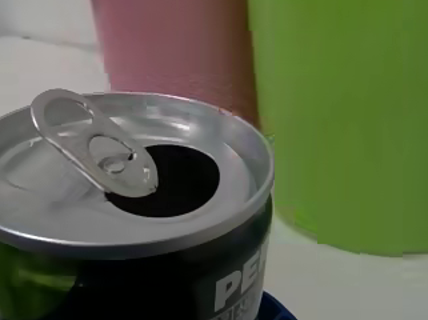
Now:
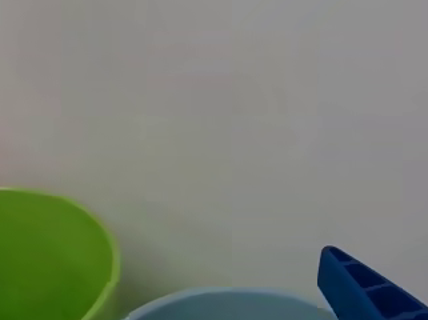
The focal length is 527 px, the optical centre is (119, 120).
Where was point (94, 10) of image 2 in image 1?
out of view
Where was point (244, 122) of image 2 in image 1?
out of view
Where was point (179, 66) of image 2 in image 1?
out of view
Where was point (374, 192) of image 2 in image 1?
out of view
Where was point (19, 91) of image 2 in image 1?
out of view
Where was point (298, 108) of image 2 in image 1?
out of view
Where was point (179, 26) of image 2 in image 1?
out of view
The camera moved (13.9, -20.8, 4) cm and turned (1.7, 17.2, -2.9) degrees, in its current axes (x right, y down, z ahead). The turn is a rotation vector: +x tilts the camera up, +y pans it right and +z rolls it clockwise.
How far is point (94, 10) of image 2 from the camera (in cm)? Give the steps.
Match in image 1: out of view, so can't triangulate
Depth by eye ≈ 38.0 cm
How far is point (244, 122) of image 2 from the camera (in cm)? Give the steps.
Match in image 1: out of view, so can't triangulate
Depth by eye ≈ 35.9 cm
